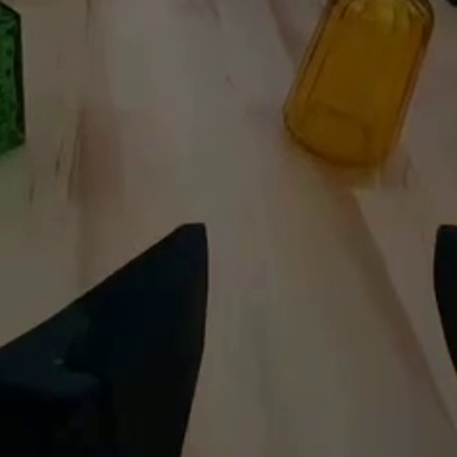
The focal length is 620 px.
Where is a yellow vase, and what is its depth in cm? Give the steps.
Location: (346, 108)
Opposite edges: (313, 35), (417, 74)
Size in pixels = √((417 - 313)² + (74 - 35)²) = 111 px
True size ≈ 5.8 cm
Depth = focal length × true size / size in pixels = 620 × 5.8 / 111 = 32.4 cm
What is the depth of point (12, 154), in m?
0.299
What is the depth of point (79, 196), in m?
0.288
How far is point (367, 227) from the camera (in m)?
0.313
